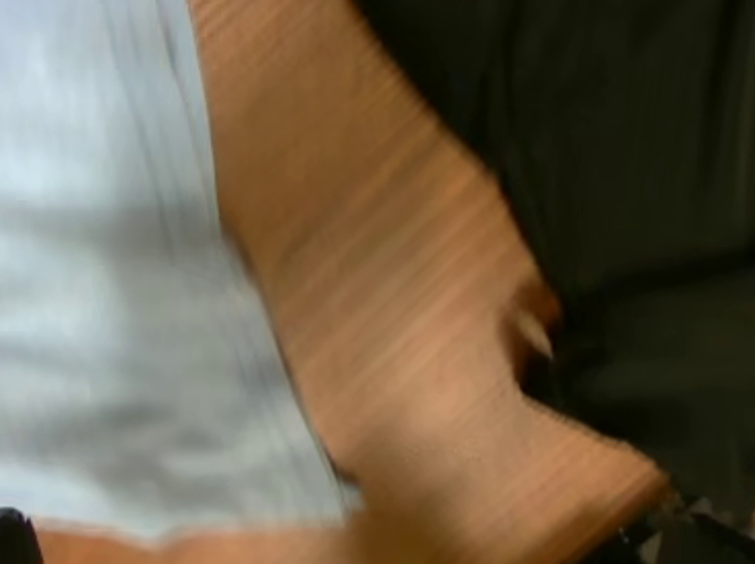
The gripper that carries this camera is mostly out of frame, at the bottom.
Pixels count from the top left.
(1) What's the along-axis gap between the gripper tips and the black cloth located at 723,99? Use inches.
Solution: 7.1 inches.
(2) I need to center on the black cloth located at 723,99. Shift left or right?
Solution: Right.
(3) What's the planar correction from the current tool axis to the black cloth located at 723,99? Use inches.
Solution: 5.4 inches right; 1.5 inches up.
